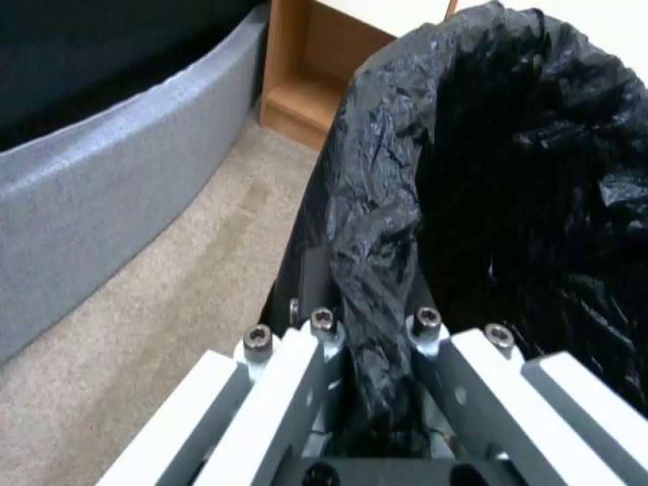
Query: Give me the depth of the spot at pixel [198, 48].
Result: Estimated at 61.6 cm.
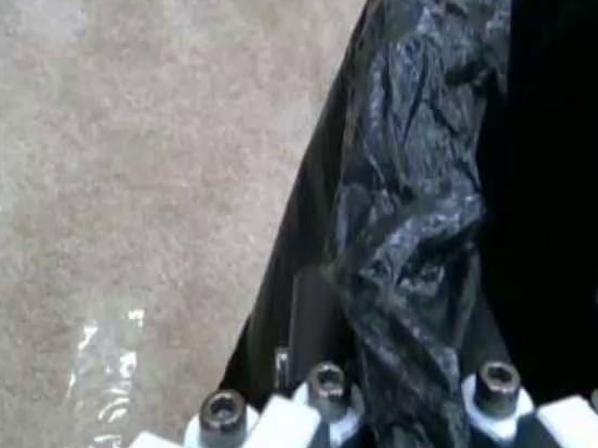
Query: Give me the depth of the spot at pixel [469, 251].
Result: Estimated at 10.6 cm.
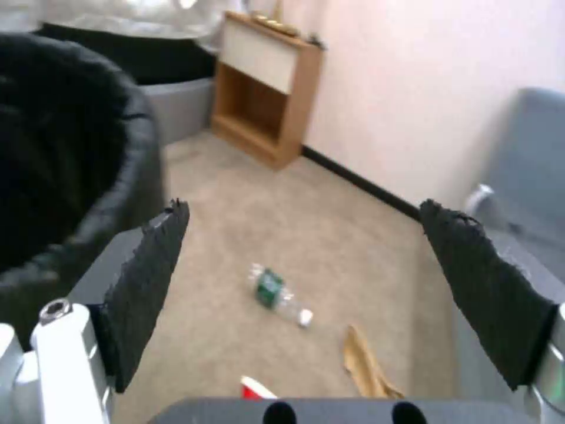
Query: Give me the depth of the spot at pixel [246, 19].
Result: Estimated at 122.8 cm.
